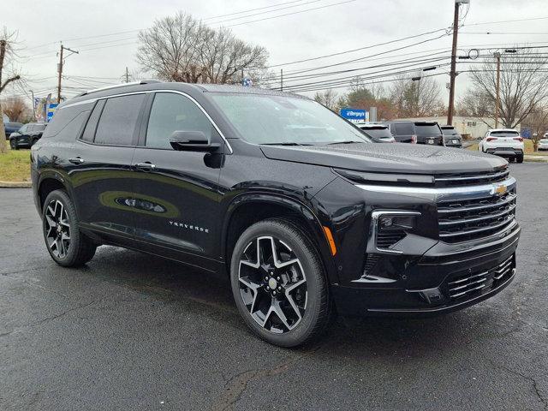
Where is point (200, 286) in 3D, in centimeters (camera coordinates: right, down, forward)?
(-69, 77, 461)

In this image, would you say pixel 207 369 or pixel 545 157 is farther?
pixel 545 157

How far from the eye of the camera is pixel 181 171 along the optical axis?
12.2 feet

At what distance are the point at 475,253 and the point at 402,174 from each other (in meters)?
0.67

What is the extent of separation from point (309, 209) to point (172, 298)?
188 cm

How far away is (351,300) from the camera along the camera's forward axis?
288 centimetres

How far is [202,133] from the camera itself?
351cm

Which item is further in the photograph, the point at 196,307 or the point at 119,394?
the point at 196,307

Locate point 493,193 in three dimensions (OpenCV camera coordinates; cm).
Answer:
(139, -8, 307)

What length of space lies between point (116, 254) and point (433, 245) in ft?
13.8

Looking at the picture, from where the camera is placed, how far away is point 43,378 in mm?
2879

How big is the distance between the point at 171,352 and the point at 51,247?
2.78m

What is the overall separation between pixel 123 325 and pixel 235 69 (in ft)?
194

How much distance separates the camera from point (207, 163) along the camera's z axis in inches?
140

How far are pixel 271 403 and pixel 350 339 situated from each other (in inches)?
37.6

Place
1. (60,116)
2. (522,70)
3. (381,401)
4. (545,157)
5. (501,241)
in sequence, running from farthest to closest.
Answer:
(522,70)
(545,157)
(60,116)
(501,241)
(381,401)

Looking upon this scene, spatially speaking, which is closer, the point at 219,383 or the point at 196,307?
the point at 219,383

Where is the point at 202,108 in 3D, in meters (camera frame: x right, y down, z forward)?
(-0.56, -0.76, 3.78)

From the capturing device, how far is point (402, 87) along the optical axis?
7950 cm

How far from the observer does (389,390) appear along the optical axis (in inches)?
107

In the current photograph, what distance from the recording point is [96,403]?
103 inches

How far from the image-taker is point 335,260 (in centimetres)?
288

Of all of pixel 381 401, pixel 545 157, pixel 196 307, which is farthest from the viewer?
pixel 545 157
